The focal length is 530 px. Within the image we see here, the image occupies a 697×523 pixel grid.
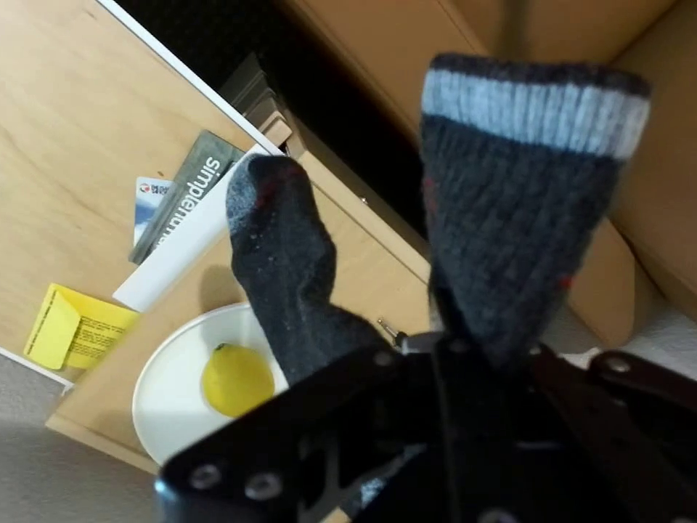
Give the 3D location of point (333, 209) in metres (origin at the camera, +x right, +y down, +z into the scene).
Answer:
(-0.014, -0.050, 0.516)

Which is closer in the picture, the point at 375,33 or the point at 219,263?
the point at 375,33

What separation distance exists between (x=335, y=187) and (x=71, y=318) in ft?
0.98

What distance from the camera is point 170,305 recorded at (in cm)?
53.0

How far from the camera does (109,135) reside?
19.01 inches

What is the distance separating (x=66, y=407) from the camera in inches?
22.23

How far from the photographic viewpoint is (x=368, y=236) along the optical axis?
538mm

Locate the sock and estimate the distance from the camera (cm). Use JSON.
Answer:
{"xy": [521, 200], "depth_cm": 10.8}

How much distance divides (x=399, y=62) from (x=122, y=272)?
1.113 ft

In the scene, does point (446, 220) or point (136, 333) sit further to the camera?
point (136, 333)

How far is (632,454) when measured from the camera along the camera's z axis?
0.08 meters

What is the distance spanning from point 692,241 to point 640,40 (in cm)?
39.2

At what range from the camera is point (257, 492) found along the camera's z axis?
0.09 metres

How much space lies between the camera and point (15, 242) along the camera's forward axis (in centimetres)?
51.4

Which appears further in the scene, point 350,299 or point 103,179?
point 350,299

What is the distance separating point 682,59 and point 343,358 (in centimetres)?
81.6

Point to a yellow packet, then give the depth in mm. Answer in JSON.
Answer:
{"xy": [78, 327], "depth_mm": 560}

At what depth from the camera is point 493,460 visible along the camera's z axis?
0.269 ft

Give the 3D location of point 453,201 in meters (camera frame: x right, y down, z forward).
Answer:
(0.024, -0.014, 0.119)

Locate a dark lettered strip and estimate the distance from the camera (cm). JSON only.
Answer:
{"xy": [187, 196], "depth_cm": 51.9}
